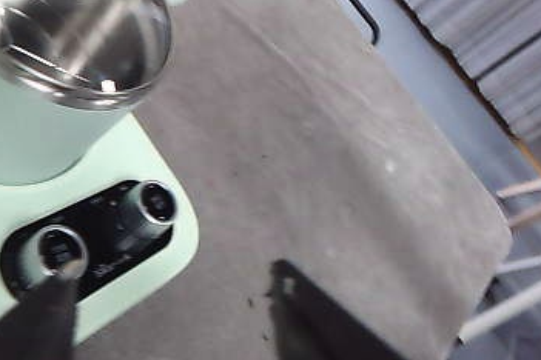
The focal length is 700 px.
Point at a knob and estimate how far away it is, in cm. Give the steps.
Pixel: (56, 251)
Endpoints: (19, 260), (86, 246)
Size in the image = sqrt((86 - 19)^2 + (260 - 246)^2) = 68 px
Actual size: about 3.7 cm
Distance = focal length * actual size / size in the image = 700 * 3.7 / 68 = 38.1 cm
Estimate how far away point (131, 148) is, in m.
0.476
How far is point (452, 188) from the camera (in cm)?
85.6
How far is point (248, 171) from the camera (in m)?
0.634
